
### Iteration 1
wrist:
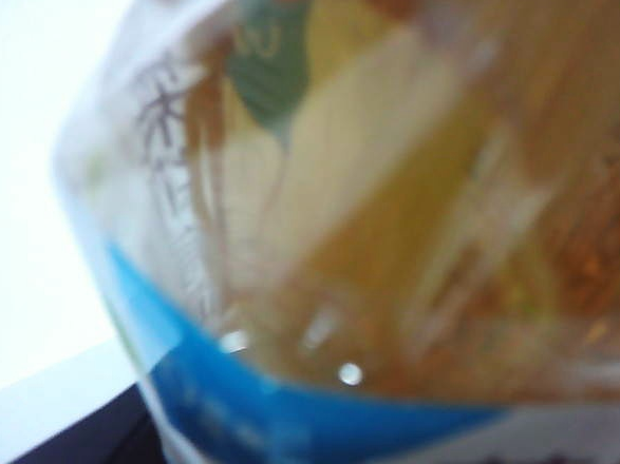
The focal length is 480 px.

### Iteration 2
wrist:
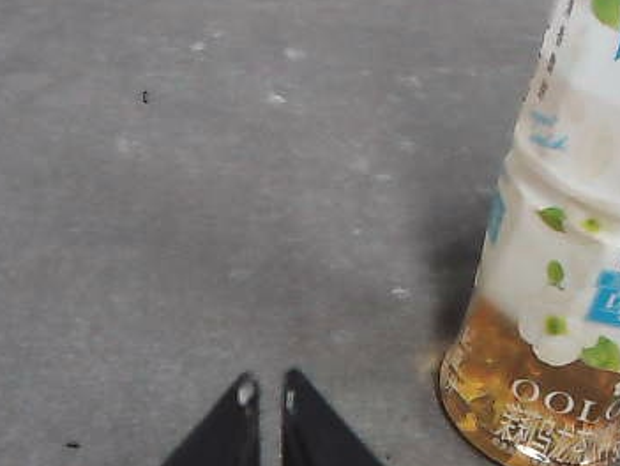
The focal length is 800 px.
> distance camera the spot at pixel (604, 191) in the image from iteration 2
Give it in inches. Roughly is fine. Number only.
8
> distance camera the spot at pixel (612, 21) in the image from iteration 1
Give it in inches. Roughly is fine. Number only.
9
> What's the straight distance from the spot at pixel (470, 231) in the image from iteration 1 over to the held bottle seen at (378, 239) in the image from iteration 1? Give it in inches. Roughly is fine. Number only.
2
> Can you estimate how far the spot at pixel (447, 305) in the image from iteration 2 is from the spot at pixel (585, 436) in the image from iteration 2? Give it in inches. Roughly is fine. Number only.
4
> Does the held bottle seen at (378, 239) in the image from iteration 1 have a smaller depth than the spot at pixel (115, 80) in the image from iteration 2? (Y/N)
Y
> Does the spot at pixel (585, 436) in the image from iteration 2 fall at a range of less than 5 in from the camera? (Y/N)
N
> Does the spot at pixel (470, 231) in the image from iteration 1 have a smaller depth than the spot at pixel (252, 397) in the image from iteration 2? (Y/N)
N
